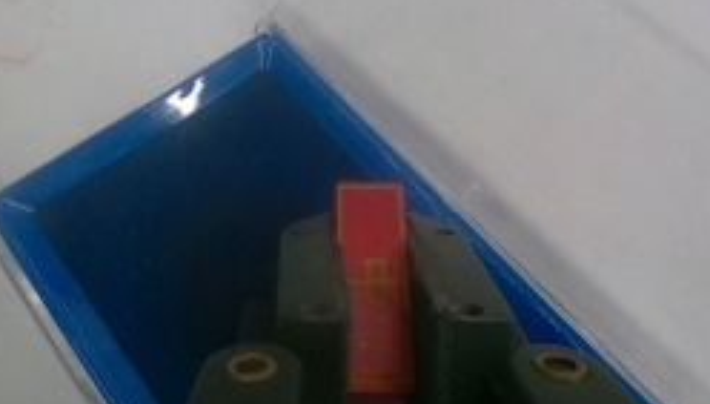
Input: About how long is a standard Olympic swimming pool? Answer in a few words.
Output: 50 metres
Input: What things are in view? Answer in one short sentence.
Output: A blue tray with a clear edge lies on a pale surface, with a dark gripper and a narrow red piece in front of it.
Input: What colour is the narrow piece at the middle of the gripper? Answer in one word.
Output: Red
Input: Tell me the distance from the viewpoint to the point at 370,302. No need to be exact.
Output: 92 mm
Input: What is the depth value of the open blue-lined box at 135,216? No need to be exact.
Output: 136 mm
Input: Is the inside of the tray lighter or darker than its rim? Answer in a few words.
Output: Darker than its rim
